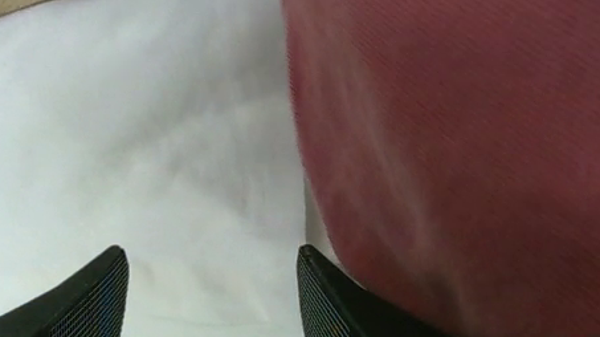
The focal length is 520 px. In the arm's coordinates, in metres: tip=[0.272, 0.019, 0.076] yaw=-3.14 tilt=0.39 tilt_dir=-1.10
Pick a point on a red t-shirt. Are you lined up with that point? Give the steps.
Red t-shirt: pixel (466, 5)
Going straight down, the gripper lands at: (244, 157)
Error right in the picture ≈ 0.047 m
Error up in the picture ≈ 0.077 m
Picture right, in the arm's axes = (cos(yaw), sin(yaw)) = (cos(-3.14), sin(-3.14)) = (-1.000, -0.002)
Picture up, in the arm's axes = (-sin(yaw), cos(yaw)) = (0.002, -1.000)
Move = error right · picture right + error up · picture up = 0.047 · (-1.000, -0.002) + 0.077 · (0.002, -1.000) = (-0.047, -0.077) m
Target = tip + move = (0.272, 0.019) + (-0.047, -0.077) = (0.225, -0.058) m
Distance to move = √((-0.047)² + (-0.077)²) = 0.090 m
Lined up (within 0.02 m)? 0.090 ≥ 0.02, so no
